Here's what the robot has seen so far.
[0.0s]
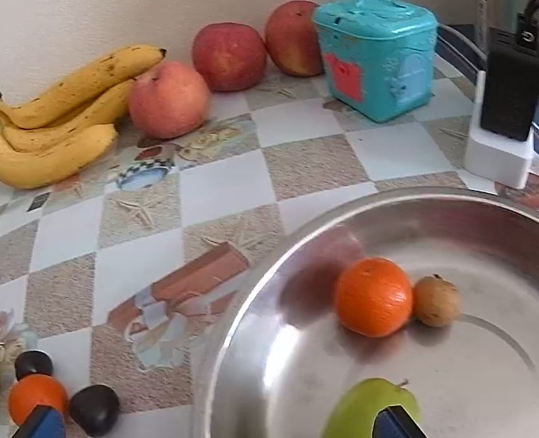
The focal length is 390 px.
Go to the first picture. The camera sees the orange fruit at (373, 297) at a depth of 6.9 in.
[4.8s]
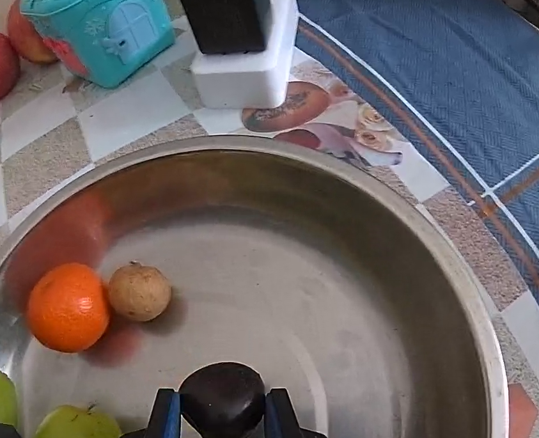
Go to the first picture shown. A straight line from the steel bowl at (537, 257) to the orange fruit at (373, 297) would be 4.2 in long.
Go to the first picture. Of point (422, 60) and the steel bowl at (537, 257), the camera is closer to the steel bowl at (537, 257).
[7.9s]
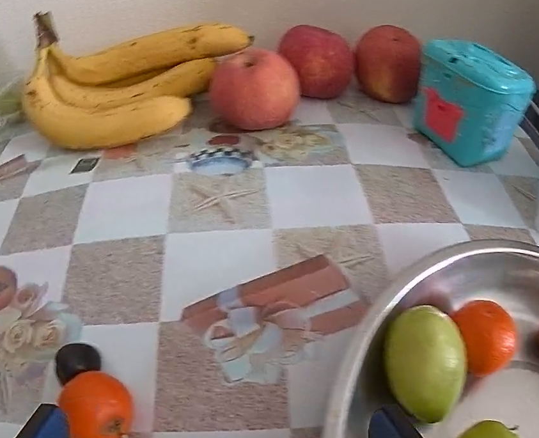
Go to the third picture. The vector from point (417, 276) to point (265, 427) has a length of 4.1 in.
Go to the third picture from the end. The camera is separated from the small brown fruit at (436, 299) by 7.0 in.
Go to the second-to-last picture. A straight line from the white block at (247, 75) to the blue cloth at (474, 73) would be 5.9 in long.
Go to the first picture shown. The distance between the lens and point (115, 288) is 9.5 in.
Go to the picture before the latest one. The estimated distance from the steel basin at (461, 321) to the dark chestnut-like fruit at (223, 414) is 3.3 in.
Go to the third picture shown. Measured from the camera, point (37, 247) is 9.5 in away.
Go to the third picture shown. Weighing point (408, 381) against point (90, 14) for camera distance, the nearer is point (408, 381).
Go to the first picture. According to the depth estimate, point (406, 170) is 10.5 in from the camera.
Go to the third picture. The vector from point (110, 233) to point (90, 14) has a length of 11.2 in.
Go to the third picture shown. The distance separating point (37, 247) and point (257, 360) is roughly 6.9 in.
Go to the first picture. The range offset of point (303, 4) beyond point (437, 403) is 7.5 in.
